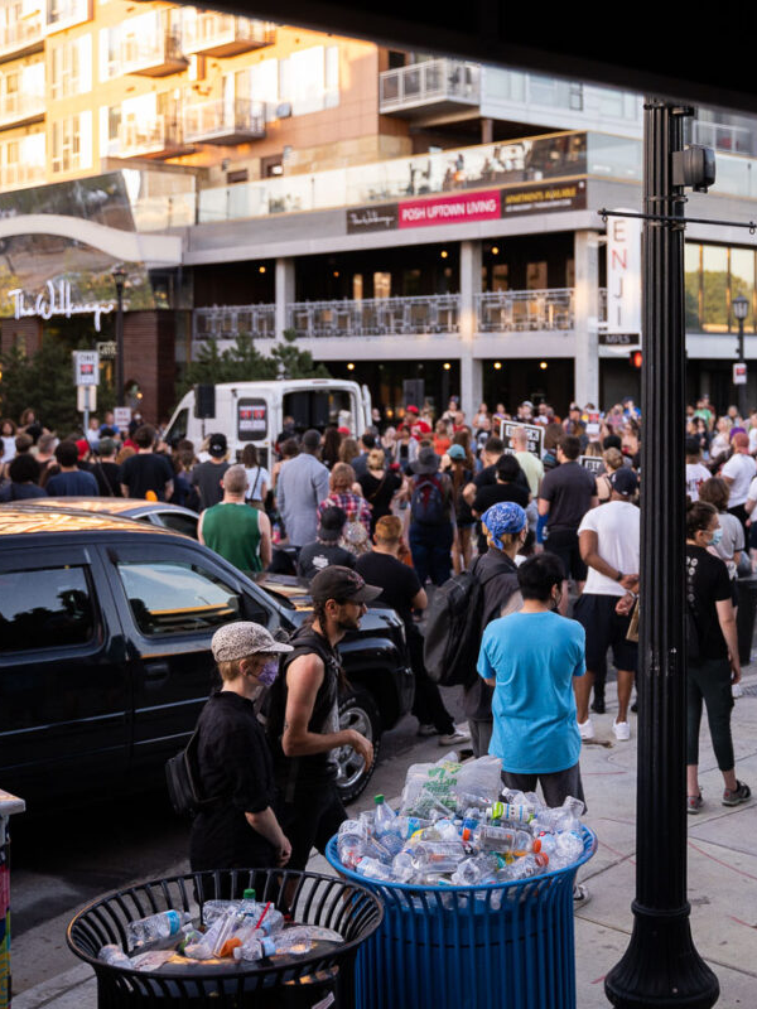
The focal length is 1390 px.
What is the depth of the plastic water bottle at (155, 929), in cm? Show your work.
Edge pixels: (127, 935), (190, 926)
Real span ≈ 19.0 cm
Apparent span = √((190 − 127)² + (935 − 926)²) = 64 px
Depth = focal length × real span ÷ apparent span = 1390 × 19.0 ÷ 64 = 412.7 cm
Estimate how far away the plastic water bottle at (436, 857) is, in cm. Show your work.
Edge pixels: (414, 857), (466, 857)
Real span ≈ 17.1 cm
Apparent span = 466 − 414 = 52 px
Depth = focal length × real span ÷ apparent span = 1390 × 17.1 ÷ 52 = 457.1 cm
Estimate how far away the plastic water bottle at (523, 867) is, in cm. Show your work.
Edge pixels: (498, 874), (548, 860)
Real span ≈ 17.0 cm
Apparent span = √((548 − 498)² + (874 − 860)²) = 52 px
Depth = focal length × real span ÷ apparent span = 1390 × 17.0 ÷ 52 = 454.4 cm
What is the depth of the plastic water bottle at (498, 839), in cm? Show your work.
Edge pixels: (472, 836), (532, 844)
Real span ≈ 21.0 cm
Apparent span = √((532 − 472)² + (844 − 836)²) = 61 px
Depth = focal length × real span ÷ apparent span = 1390 × 21.0 ÷ 61 = 478.5 cm
